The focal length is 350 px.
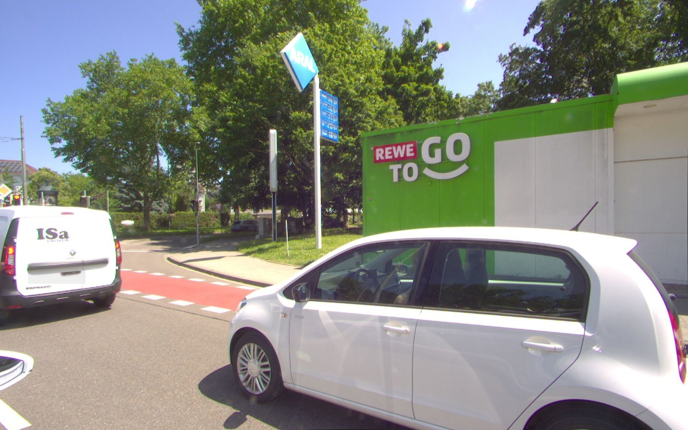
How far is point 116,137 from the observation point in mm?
35575

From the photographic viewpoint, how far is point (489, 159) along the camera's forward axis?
8445mm

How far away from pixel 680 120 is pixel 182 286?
1104cm

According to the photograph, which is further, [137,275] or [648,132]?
[137,275]

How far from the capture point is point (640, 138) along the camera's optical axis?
23.3 ft

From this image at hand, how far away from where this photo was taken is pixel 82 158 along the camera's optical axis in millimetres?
40155

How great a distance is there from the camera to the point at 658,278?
5.99ft

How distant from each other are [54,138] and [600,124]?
4323cm

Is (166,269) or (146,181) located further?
(146,181)

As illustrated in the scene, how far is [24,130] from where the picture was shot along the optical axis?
3203 cm

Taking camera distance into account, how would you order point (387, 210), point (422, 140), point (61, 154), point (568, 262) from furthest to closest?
1. point (61, 154)
2. point (387, 210)
3. point (422, 140)
4. point (568, 262)

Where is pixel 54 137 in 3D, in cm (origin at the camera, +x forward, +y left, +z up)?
(3379, 2788, 780)

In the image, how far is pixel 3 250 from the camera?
5.13 metres

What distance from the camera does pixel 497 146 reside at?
8.34 metres

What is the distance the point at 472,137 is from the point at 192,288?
24.8 ft

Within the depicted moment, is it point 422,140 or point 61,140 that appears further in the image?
point 61,140

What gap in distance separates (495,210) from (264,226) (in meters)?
19.6

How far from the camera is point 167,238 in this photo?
3069 centimetres

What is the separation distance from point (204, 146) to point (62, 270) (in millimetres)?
42821

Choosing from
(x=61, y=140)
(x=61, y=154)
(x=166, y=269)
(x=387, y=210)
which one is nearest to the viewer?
(x=387, y=210)

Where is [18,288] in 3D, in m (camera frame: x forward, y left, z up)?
(5.12, 4.75, -0.94)

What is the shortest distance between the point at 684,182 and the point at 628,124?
1.48m

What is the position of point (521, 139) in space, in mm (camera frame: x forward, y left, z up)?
(8072, -4061, 1810)
